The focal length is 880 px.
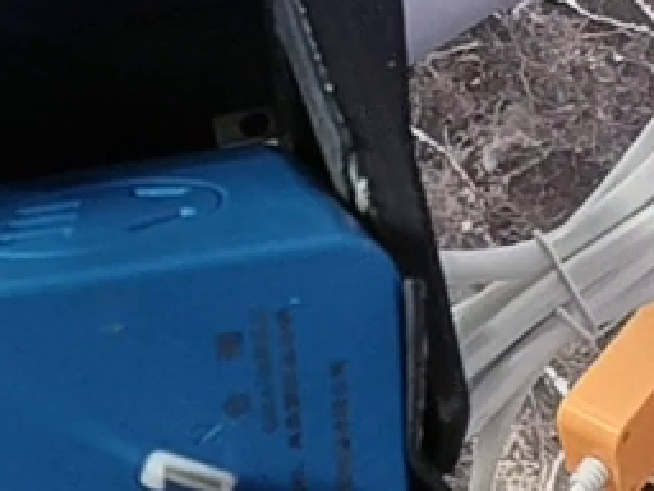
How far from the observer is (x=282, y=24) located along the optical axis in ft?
0.374

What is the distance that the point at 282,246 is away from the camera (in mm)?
82

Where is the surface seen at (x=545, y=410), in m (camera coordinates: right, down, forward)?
(0.109, 0.080, 0.419)

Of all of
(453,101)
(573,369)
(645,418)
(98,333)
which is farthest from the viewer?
(453,101)

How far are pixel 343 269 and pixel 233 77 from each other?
70 millimetres

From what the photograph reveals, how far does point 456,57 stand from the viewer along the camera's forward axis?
2.131 ft

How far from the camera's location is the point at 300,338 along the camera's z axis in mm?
83

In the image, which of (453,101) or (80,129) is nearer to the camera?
(80,129)

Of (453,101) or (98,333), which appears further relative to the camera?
(453,101)

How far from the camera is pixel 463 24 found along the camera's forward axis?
687 millimetres

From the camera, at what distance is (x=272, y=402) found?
8.4 centimetres

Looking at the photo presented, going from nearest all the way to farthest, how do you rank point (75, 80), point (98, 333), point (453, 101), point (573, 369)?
point (98, 333), point (75, 80), point (573, 369), point (453, 101)

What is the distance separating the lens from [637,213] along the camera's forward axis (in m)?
0.172

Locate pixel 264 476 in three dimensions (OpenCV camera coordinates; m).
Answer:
(-0.006, 0.023, 0.086)

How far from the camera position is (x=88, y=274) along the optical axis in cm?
7.9

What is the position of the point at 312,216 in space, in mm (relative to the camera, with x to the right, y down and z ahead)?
(-1, -3, 90)

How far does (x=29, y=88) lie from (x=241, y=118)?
37 millimetres

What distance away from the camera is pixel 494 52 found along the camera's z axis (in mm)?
631

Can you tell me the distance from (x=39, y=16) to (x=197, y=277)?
66 millimetres

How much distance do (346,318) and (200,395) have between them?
1.6 cm

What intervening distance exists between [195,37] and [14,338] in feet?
0.236

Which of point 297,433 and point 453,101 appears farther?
point 453,101

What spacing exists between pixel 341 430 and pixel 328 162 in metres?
0.035
